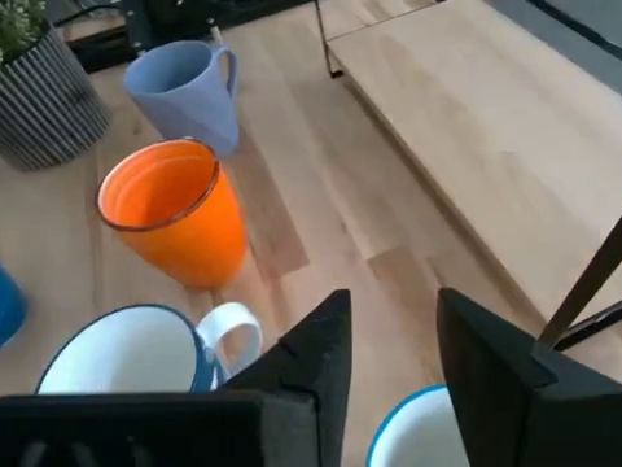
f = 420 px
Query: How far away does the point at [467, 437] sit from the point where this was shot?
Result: 8.1 centimetres
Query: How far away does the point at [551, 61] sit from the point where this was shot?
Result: 39.2 centimetres
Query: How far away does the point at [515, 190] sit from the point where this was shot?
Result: 31.1 centimetres
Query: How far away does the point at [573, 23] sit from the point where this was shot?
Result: 184.1 centimetres
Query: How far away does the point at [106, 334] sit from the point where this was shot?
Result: 24.4 centimetres
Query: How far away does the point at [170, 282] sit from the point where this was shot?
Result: 38.3 centimetres
